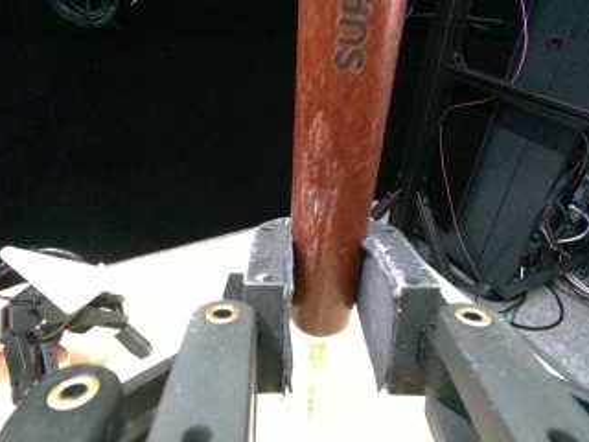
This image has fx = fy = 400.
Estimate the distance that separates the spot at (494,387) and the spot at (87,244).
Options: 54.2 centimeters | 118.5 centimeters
118.5 centimeters
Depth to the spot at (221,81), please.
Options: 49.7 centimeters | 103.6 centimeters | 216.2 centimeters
103.6 centimeters
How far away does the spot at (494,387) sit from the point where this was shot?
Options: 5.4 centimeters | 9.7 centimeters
5.4 centimeters
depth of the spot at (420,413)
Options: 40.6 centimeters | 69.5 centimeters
40.6 centimeters
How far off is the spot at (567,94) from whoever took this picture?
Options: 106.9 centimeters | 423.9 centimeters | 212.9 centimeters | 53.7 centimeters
106.9 centimeters
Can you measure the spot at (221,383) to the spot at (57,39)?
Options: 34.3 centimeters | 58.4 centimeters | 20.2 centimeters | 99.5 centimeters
99.5 centimeters
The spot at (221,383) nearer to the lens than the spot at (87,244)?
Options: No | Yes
Yes
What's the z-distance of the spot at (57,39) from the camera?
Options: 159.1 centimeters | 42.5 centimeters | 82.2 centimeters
82.2 centimeters
